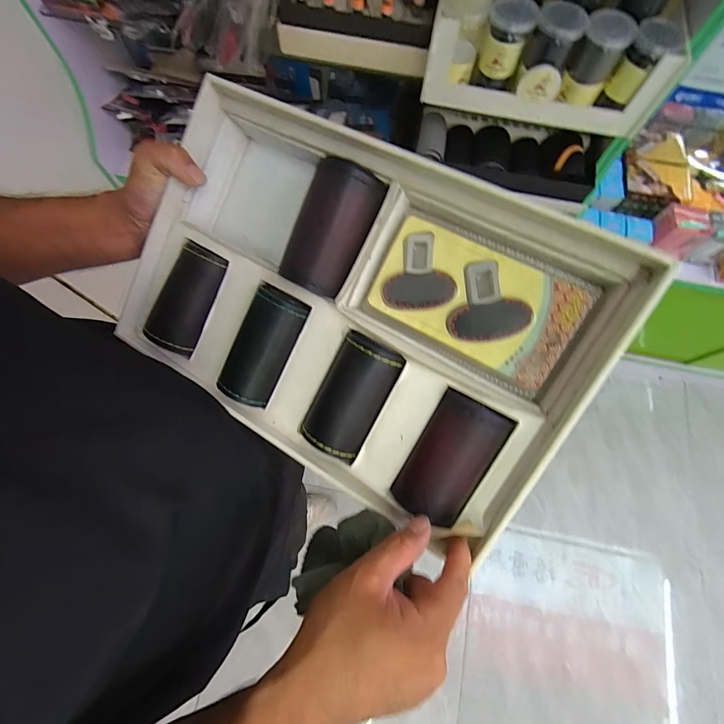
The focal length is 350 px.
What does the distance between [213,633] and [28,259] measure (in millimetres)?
411

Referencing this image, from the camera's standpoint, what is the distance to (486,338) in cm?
28.8

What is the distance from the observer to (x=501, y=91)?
0.612 meters

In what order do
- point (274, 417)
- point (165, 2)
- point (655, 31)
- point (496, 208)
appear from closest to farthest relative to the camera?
1. point (496, 208)
2. point (274, 417)
3. point (655, 31)
4. point (165, 2)

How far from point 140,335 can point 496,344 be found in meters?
0.363

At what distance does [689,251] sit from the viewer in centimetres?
85.9

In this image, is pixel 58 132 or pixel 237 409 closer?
pixel 237 409

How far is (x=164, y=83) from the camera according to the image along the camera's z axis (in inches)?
33.43

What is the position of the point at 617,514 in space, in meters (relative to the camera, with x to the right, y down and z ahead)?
(0.867, 0.516, 1.190)

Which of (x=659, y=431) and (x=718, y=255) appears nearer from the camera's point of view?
(x=718, y=255)

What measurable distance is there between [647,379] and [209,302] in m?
1.623

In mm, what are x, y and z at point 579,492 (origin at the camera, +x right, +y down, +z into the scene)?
(767, 460, 1239)

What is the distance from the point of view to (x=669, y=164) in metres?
0.881

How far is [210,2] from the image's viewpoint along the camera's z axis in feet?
1.954

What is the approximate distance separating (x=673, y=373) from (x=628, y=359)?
19.4 cm

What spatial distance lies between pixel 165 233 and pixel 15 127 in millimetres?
921

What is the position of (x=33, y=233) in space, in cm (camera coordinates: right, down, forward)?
(-30.6, -11.9, 32.7)

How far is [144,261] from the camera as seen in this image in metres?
0.362

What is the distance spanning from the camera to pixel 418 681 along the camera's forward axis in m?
0.207

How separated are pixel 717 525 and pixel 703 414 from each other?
38.8 centimetres

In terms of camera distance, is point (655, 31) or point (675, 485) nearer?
point (655, 31)

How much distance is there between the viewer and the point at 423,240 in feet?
0.979

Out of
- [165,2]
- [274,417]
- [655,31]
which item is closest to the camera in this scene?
[274,417]
